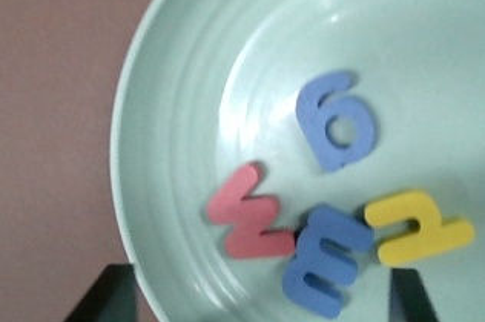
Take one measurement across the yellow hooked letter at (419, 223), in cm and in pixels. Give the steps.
Real span ≈ 2.4 cm
Opposite edges: (409, 190), (429, 256)
Span in the image = √((429 - 409)² + (256 - 190)²) = 69 px
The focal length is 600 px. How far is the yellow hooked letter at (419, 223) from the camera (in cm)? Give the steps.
Depth = focal length × real span / span in the image = 600 × 2.4 / 69 = 20.9 cm
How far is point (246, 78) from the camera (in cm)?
21.7
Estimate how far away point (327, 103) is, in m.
0.213
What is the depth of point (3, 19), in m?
0.236
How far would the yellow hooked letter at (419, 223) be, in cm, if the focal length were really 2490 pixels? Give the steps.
Depth = focal length × real span / span in the image = 2490 × 2.4 / 69 = 86.6 cm
